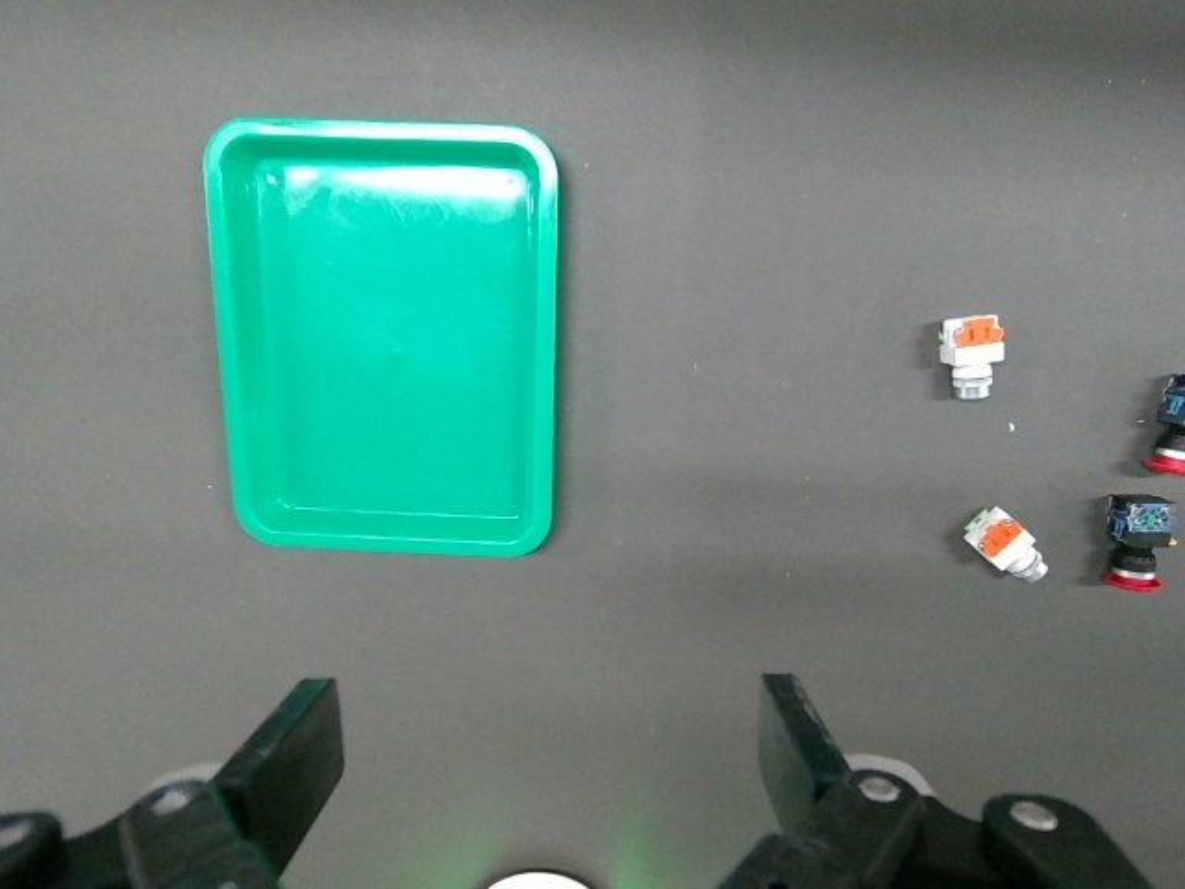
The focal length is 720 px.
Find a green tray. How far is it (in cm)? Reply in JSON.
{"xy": [384, 250], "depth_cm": 56.4}
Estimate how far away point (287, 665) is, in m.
0.654
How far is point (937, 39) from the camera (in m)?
0.516
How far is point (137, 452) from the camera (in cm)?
61.0
